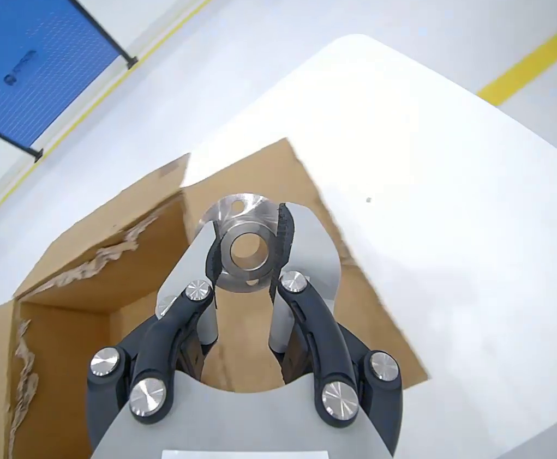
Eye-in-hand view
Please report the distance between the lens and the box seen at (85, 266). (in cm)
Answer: Maybe 31.2 cm.
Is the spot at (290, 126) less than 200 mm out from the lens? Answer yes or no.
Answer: no
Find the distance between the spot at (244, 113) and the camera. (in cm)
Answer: Maybe 51.6 cm.
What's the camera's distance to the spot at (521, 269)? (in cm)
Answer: Roughly 27.8 cm from the viewpoint.
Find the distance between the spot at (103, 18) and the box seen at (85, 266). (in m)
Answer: Approximately 2.681 m.
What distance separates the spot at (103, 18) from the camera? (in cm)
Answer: Its depth is about 189.1 cm.
